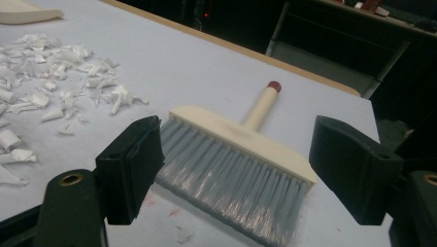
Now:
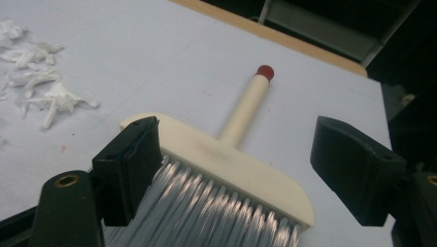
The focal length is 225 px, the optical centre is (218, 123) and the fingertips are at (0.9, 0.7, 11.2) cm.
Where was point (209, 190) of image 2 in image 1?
[236, 158]
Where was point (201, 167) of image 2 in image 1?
[230, 140]
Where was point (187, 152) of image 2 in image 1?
[219, 131]
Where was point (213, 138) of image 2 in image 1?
[238, 124]
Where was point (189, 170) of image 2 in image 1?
[220, 143]
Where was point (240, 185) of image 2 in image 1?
[260, 154]
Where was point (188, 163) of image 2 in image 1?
[220, 138]
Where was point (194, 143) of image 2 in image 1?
[224, 126]
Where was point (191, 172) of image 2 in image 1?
[222, 145]
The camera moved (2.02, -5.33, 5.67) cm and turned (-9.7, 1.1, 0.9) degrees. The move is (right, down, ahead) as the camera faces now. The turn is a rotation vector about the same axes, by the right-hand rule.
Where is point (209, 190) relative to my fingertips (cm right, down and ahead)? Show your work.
Match in image 1: (236, 158)
Lens distortion: small
With the camera's turn undone = (236, 158) rotated by (9.7, -1.1, -0.9) degrees = (232, 119)
Parallax in y = 119 - 190 = -71 px
Pixels from centre = 119 - 123 = -4 px
Depth = (focal length * move down - pixels from centre * move ahead) / parallax = (225 * (-5.33) - (-4) * 5.67) / (-71) = (-1199.25 - (-22.68)) / (-71) = -1176.57 / (-71) = 16.6 cm
Right of the camera = (x - centre x) * depth / focal length = (209 - 218) * 16.6 / 225 = -0.7 cm
Down from the camera = (y - centre y) * depth / focal length = (190 - 123) * 16.6 / 225 = 4.9 cm
Offset = (right, down, depth) - fingertips = (-0.7, 4.9, 16.6) - (0.9, 0.7, 11.2) = (-1.6, 4.2, 5.4) cm
Is that point where the fingertips would close? no
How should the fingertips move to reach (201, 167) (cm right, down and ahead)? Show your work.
Match in image 1: (230, 140)
Lens distortion: small
With the camera's turn undone = (230, 140) rotated by (9.7, -1.1, -0.9) degrees = (226, 102)
Parallax in y = 102 - 167 = -65 px
Pixels from centre = 102 - 123 = -21 px
Depth = (focal length * move down - pixels from centre * move ahead) / parallax = (225 * (-5.33) - (-21) * 5.67) / (-65) = (-1199.25 - (-119.07)) / (-65) = -1080.18 / (-65) = 16.6 cm
Right of the camera = (x - centre x) * depth / focal length = (201 - 218) * 16.6 / 225 = -1.3 cm
Down from the camera = (y - centre y) * depth / focal length = (167 - 123) * 16.6 / 225 = 3.2 cm
Offset = (right, down, depth) - fingertips = (-1.3, 3.2, 16.6) - (0.9, 0.7, 11.2) = (-2.2, 2.5, 5.4) cm
Is that point where the fingertips would close? no
